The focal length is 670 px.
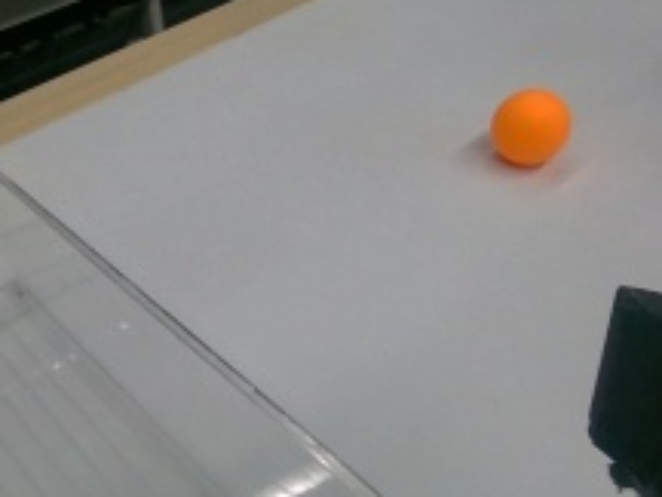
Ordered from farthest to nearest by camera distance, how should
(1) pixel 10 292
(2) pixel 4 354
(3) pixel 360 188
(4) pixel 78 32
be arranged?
1. (4) pixel 78 32
2. (3) pixel 360 188
3. (1) pixel 10 292
4. (2) pixel 4 354

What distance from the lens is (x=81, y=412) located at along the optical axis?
264mm

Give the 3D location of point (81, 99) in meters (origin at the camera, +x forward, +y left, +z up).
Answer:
(0.508, 0.199, 0.119)

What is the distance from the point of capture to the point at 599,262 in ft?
1.139

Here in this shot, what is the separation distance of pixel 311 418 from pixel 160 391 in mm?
65

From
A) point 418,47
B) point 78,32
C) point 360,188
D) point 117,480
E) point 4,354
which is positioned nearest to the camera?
point 117,480

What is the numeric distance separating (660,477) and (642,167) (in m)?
0.357

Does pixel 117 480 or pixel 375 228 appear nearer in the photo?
pixel 117 480

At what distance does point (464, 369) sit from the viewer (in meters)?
0.294

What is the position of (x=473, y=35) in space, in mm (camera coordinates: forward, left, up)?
(541, -106, 163)

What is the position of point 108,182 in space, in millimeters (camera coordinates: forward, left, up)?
(393, 136, 41)

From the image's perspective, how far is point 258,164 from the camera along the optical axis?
407mm

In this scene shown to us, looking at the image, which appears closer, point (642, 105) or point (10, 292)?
point (10, 292)

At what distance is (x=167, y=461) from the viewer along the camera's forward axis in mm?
250

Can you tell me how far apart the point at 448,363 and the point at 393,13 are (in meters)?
0.369

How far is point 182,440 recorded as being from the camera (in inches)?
10.20

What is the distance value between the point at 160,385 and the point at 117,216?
12.7 centimetres

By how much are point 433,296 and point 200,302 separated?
11.0cm

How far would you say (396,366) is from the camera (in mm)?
294

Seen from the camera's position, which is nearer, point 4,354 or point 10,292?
point 4,354

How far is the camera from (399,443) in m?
0.265

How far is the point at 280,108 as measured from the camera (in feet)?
1.503
